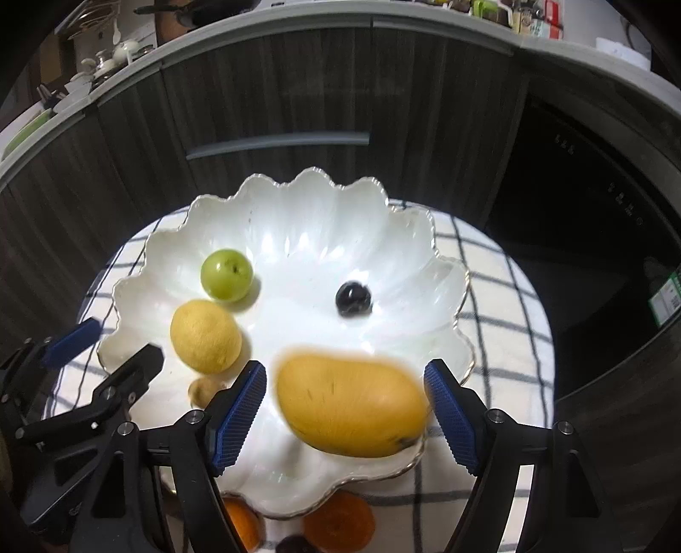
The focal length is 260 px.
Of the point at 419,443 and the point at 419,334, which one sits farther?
the point at 419,334

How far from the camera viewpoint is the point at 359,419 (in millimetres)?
96

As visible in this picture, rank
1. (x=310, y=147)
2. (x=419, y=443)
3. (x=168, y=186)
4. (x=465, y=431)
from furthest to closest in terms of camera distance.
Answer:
(x=168, y=186) > (x=310, y=147) > (x=419, y=443) > (x=465, y=431)

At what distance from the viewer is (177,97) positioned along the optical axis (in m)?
0.484

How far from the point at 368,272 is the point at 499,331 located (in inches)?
5.38

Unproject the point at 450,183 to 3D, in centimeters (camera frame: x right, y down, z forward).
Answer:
(31.9, -33.4, 70.1)

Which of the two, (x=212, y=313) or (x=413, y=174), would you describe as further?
(x=413, y=174)

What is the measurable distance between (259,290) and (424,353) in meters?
0.157

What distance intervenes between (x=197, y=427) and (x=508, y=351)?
0.785 ft

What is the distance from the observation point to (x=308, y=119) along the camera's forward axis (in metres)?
0.585

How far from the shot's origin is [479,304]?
0.764 feet

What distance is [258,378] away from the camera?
4.10 inches

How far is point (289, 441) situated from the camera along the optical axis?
0.159 meters

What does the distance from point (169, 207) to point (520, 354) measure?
1138 mm

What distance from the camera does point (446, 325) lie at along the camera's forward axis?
16.2 centimetres

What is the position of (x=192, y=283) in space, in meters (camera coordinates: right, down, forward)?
(-0.152, -0.009, 0.231)

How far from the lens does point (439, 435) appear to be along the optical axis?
166 millimetres

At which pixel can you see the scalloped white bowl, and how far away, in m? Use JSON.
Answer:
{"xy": [298, 238], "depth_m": 0.265}
